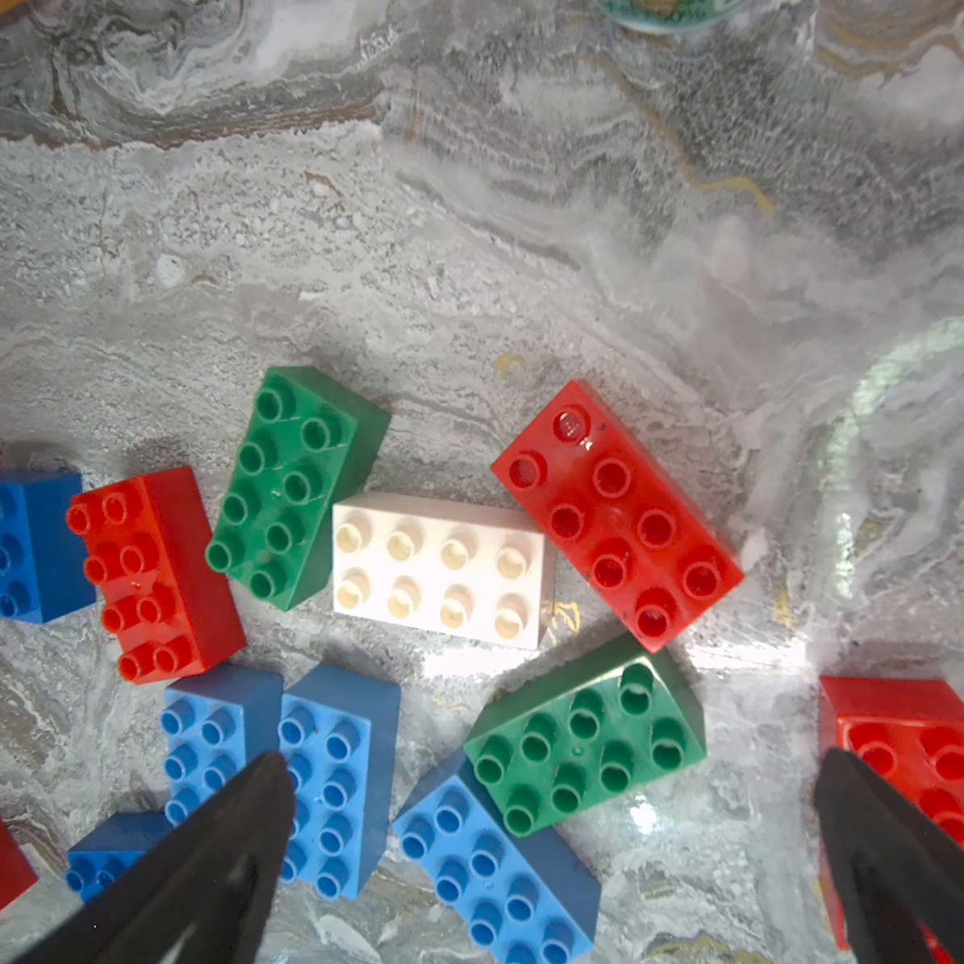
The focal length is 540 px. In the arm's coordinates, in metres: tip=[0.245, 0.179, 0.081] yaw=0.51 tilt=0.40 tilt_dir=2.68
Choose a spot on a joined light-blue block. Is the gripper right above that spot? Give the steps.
Joined light-blue block: pixel (335, 707)
Spot straight below the gripper: (607, 619)
Error right in the image ≈ -0.082 m
Error up in the image ≈ -0.028 m
Image right, in the arm's axes = (cos(yaw), sin(yaw)) = (cos(0.51), sin(0.51)) = (0.873, 0.488)
Image up, in the arm's axes = (-sin(yaw), cos(yaw)) = (-0.488, 0.873)
Move = error right * image right + error up * image up = -0.082 * (0.873, 0.488) + (-0.028) * (-0.488, 0.873) = (-0.058, -0.064) m
Goal = tip + move = (0.245, 0.179) + (-0.058, -0.064) = (0.187, 0.115) m
Distance to move = sqrt((-0.058)^2 + (-0.064)^2) = 0.086 m
Lined up (within 0.02 m)? 0.086 >= 0.02, so no
